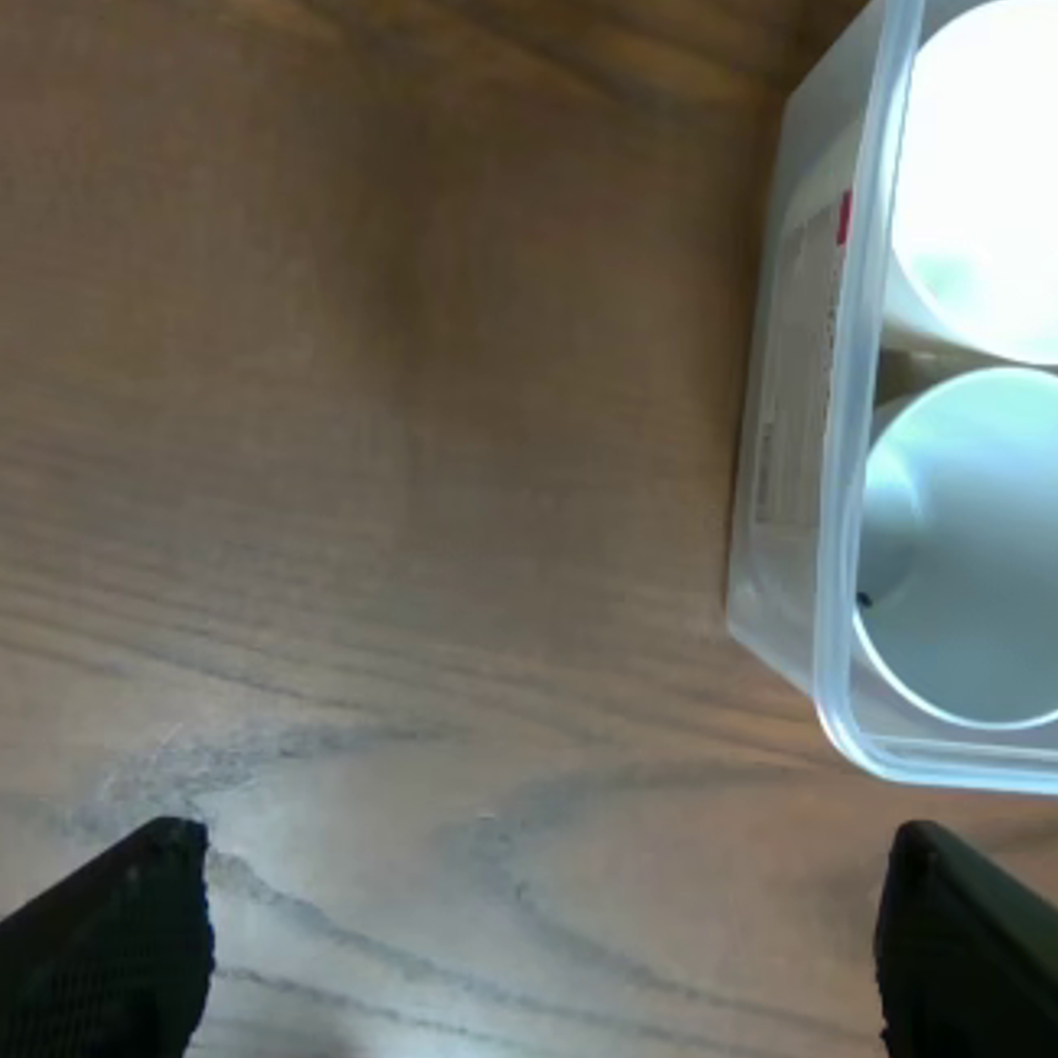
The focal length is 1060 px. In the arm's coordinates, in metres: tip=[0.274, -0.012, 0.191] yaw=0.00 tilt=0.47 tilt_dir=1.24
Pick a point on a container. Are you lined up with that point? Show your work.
Container: at (782, 535)
Spot straight below the gripper: (408, 611)
Gap right in the image ≈ 0.083 m
Gap up in the image ≈ 0.025 m
Image right, in the arm's axes = (cos(yaw), sin(yaw)) = (cos(0.00), sin(0.00)) = (1.000, 0.000)
Image up, in the arm's axes = (-sin(yaw), cos(yaw)) = (0.000, 1.000)
Move = gap right · image right + gap up · image up = 0.083 · (1.000, 0.000) + 0.025 · (0.000, 1.000) = (0.083, 0.025) m
New position = tip + move = (0.274, -0.012) + (0.083, 0.025) = (0.357, 0.013) m
Distance to move = √(0.083² + 0.025²) = 0.087 m
Lined up (within 0.02 m)? 0.087 ≥ 0.02, so no
